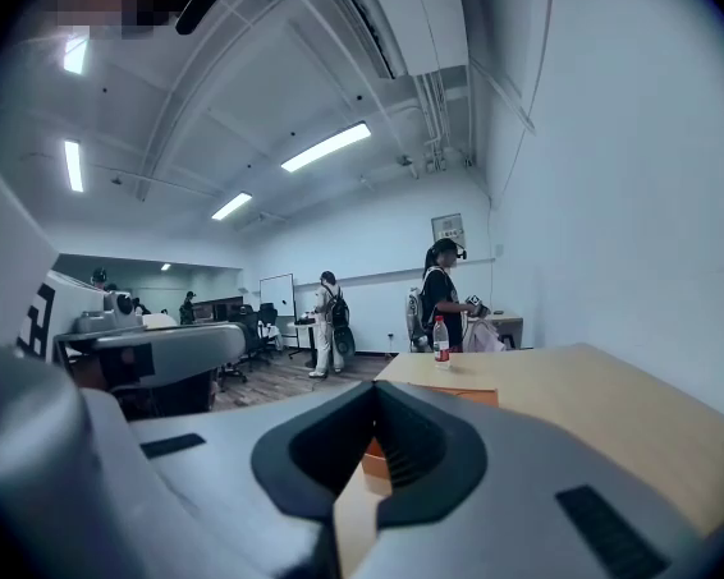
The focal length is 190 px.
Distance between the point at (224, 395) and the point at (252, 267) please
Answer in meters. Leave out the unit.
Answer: 3.65
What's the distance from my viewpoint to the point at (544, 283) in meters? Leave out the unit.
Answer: 1.13
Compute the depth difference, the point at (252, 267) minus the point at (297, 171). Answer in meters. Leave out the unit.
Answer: 1.93
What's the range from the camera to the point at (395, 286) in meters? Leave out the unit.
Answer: 3.26
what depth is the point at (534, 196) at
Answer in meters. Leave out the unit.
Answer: 1.05
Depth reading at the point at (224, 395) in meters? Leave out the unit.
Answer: 2.04
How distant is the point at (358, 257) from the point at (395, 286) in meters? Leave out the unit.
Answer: 0.86
